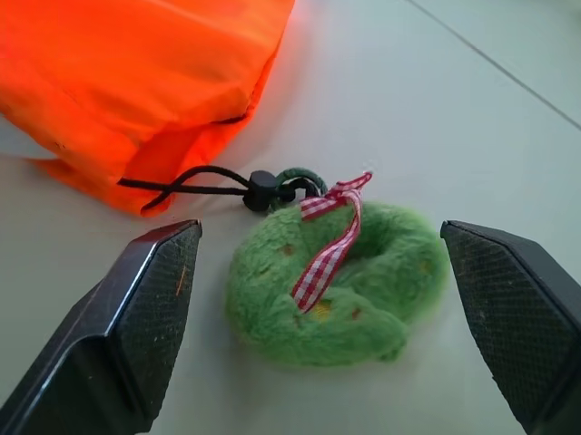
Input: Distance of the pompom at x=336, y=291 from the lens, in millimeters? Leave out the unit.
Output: 102
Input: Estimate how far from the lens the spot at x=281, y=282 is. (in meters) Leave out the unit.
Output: 0.101
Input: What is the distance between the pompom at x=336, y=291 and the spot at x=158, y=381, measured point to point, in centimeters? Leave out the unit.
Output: 5.2
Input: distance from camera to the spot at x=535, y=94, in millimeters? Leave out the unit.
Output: 212
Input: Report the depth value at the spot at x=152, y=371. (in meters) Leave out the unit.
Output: 0.068
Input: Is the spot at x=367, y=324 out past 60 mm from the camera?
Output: yep
